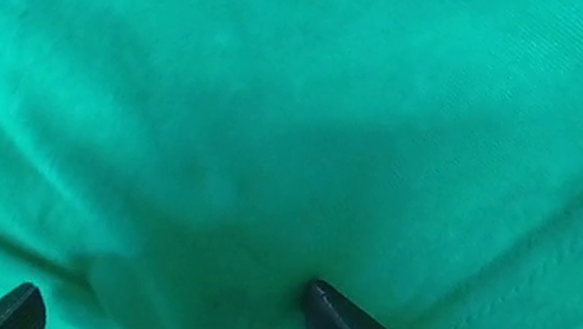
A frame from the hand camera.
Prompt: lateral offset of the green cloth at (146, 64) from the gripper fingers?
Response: That's 0.4 centimeters to the left.

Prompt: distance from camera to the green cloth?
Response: I'd say 13.4 centimeters.

